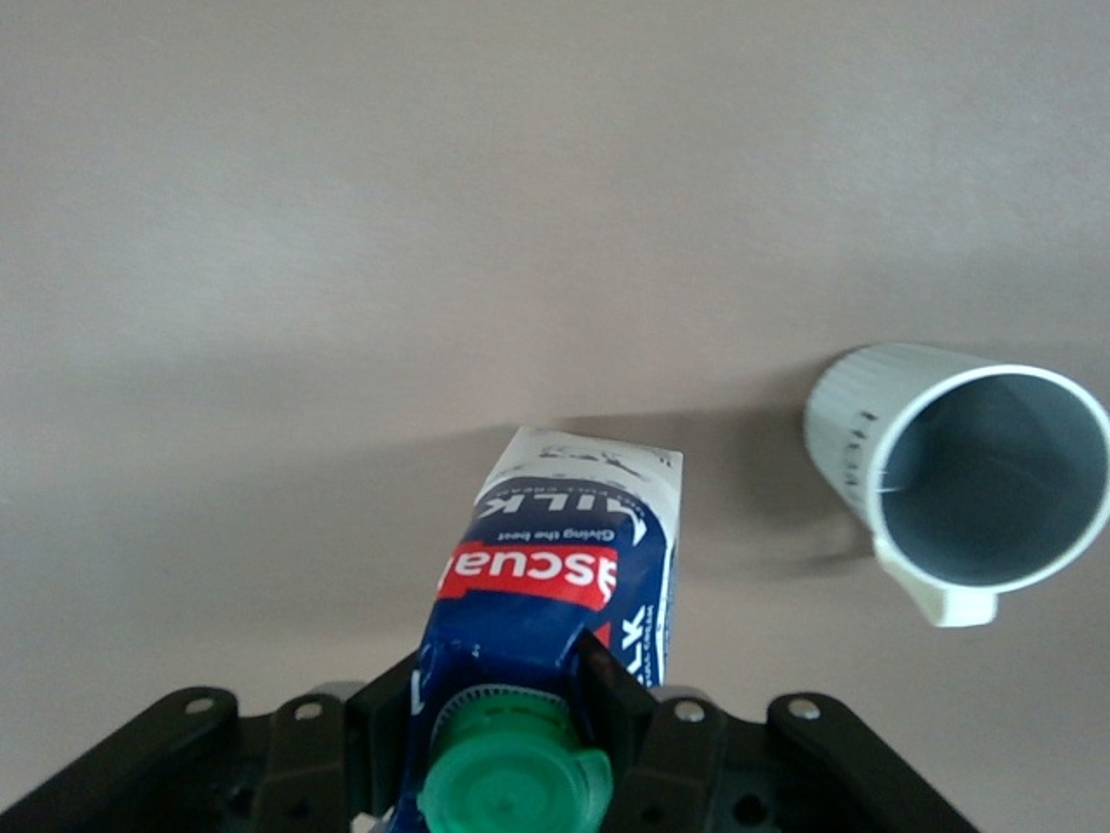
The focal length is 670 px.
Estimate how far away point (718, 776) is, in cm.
10.1
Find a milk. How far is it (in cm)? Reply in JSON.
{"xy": [564, 582], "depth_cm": 14.4}
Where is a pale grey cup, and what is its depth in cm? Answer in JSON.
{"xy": [963, 478], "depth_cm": 30.3}
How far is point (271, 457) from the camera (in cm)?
35.2
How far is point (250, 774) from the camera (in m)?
0.100
